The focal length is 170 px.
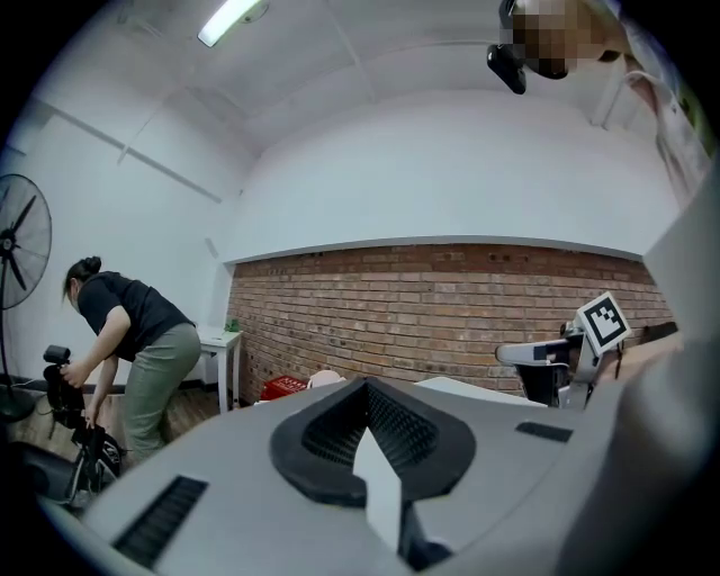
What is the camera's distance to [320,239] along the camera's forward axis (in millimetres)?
1041

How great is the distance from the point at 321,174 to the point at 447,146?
3.064ft

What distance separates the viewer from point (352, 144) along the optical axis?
1132 millimetres

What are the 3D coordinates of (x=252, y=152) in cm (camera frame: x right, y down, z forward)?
(-157.2, -196.7, 179.1)

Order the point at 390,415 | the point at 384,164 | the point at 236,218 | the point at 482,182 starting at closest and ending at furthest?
the point at 390,415 < the point at 482,182 < the point at 384,164 < the point at 236,218

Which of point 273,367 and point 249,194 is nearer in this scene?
point 273,367

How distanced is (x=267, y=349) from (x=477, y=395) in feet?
4.632

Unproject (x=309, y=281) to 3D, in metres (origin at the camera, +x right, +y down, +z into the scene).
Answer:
(-0.375, -0.054, 1.188)

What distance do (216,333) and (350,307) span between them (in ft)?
3.455

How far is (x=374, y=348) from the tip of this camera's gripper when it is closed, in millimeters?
856

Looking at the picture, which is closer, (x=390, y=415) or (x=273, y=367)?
(x=390, y=415)

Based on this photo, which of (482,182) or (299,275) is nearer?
(482,182)

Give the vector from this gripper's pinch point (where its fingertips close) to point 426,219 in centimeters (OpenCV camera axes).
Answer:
(32.0, -40.7, 68.8)

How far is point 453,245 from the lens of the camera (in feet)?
2.807

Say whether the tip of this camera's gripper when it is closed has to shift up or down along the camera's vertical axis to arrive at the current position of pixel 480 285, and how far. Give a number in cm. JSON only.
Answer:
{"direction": "up", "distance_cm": 7.5}

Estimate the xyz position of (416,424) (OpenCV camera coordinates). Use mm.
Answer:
(24, 60, 62)

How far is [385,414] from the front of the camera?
8.3cm

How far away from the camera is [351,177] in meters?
1.050

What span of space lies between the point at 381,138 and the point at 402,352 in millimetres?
1481

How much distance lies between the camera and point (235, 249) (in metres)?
1.481

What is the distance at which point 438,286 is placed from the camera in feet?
2.796

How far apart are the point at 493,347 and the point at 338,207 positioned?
3.908 feet

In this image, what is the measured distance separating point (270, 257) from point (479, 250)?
1.493 m

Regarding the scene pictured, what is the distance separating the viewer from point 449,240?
2.576ft

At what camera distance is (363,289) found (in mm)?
1013

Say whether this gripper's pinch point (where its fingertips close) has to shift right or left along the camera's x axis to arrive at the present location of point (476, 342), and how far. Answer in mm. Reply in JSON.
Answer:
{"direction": "right", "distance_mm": 552}

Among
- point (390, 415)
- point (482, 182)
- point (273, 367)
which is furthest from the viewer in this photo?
point (273, 367)
